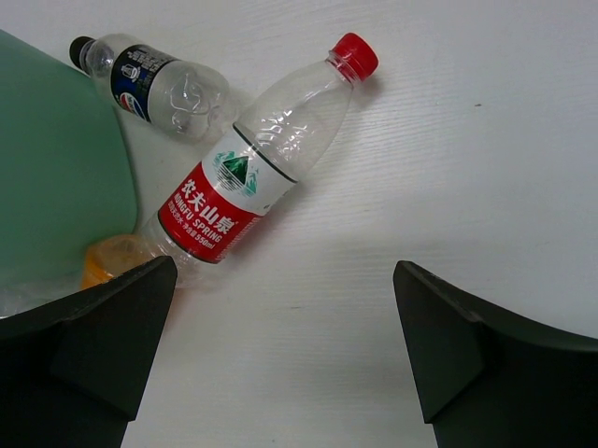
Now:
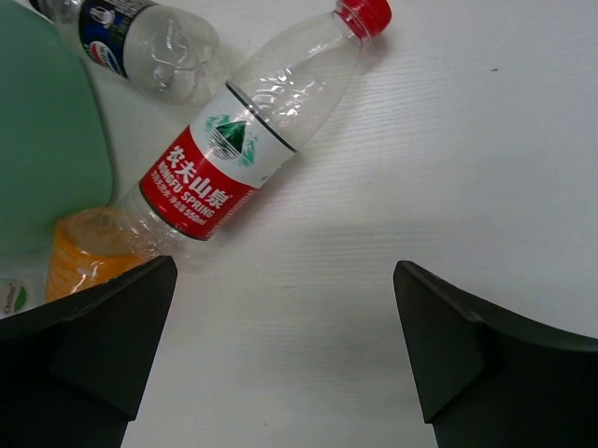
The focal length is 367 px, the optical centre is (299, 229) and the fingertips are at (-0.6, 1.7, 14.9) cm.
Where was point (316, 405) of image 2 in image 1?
[325, 422]
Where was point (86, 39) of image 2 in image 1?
[117, 91]
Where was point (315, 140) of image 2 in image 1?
[315, 171]
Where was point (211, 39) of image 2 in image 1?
[222, 87]
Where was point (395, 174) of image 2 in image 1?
[391, 201]
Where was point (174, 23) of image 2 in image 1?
[189, 76]
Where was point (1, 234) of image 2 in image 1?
[42, 258]
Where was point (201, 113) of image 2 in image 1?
[211, 150]
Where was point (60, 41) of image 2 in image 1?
[95, 93]
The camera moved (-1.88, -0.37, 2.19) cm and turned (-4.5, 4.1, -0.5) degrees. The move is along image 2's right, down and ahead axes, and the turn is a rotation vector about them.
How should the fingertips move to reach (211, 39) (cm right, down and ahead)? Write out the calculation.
Same point in image 1: (222, 87)
Lens distortion: small
Without the rotation = (222, 87) rotated by (4.5, -4.1, 0.5) degrees = (192, 49)
Shift in x = 192 - 211 = -19 px
Pixels from centre = 192 - 299 = -107 px
Depth = (focal length * move right - pixels from centre * move ahead) / shift = (367 * (-1.88) - (-107) * 2.19) / (-19) = (-689.96 - (-234.33)) / (-19) = -455.63 / (-19) = 24.0 cm
Right of the camera ≈ -5.8 cm
Down from the camera ≈ -12.6 cm
Offset = (right, down, depth) - fingertips = (-5.8, -12.6, 24.0) - (-0.6, 1.7, 14.9) = (-5.2, -14.3, 9.1) cm
Between the fingers? no
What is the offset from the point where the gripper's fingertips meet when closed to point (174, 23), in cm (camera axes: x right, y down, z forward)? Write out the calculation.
Same point in image 1: (189, 76)
Lens distortion: small, but the shift is too small to rely on once the turn is undone
Estimated depth ≈ 23.2 cm
Right of the camera ≈ -8.0 cm
Down from the camera ≈ -13.2 cm
Offset = (right, down, depth) - fingertips = (-8.0, -13.2, 23.2) - (-0.6, 1.7, 14.9) = (-7.4, -14.9, 8.3) cm
Between the fingers? no
